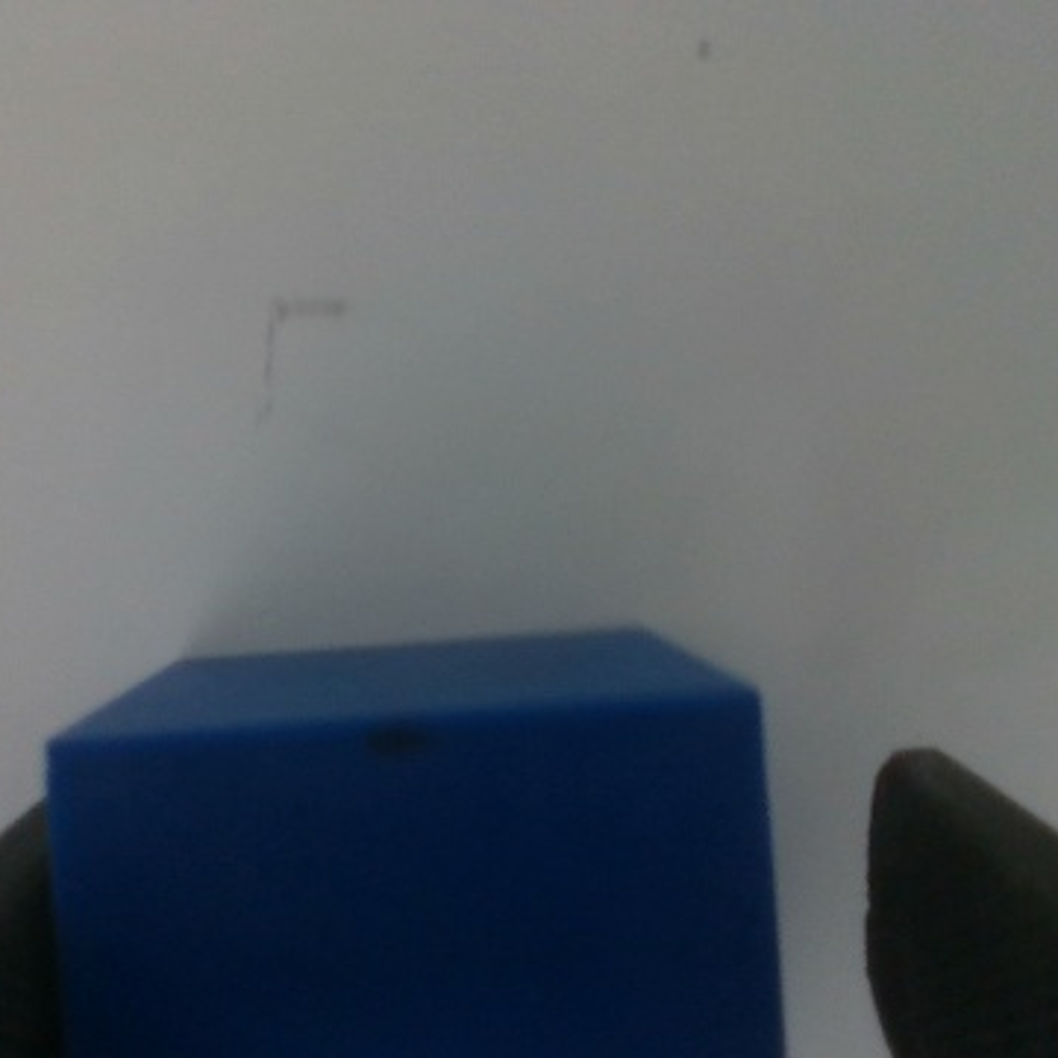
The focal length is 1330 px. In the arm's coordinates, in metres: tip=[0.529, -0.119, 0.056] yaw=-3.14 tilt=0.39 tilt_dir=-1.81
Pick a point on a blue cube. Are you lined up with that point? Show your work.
Blue cube: at (418, 856)
Going straight down, the gripper lands at: (516, 876)
Error right in the image ~ -0.009 m
Error up in the image ~ 0.007 m
Image right, in the arm's axes = (cos(yaw), sin(yaw)) = (cos(-3.14), sin(-3.14)) = (-1.000, -0.002)
Image up, in the arm's axes = (-sin(yaw), cos(yaw)) = (0.002, -1.000)
Move = error right * image right + error up * image up = -0.009 * (-1.000, -0.002) + 0.007 * (0.002, -1.000) = (0.009, -0.007) m
Target = tip + move = (0.529, -0.119) + (0.009, -0.007) = (0.538, -0.126) m
Distance to move = sqrt(0.009**2 + (-0.007)**2) = 0.011 m
Lined up (within 0.02 m)? 0.011 < 0.02, so yes
